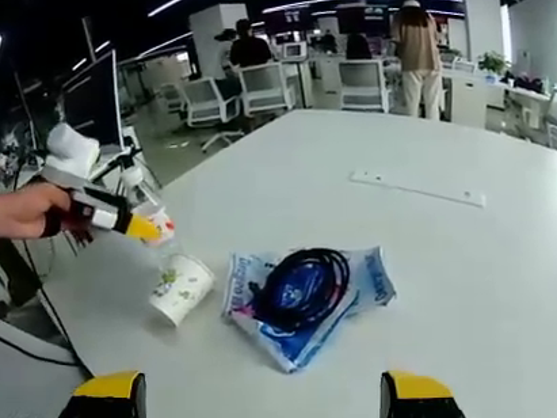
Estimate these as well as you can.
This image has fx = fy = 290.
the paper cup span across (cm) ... 5.8
